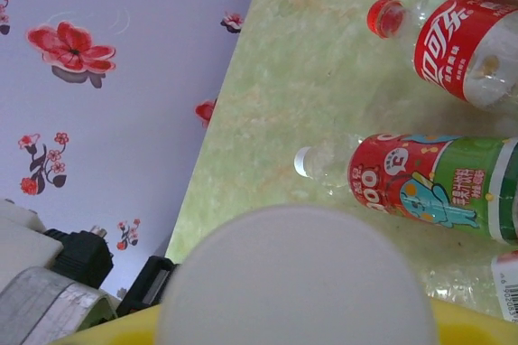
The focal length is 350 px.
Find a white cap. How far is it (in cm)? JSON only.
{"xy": [295, 293], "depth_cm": 5.3}
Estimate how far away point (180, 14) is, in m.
0.61
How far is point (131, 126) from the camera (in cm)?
62.5
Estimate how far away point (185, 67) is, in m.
0.64
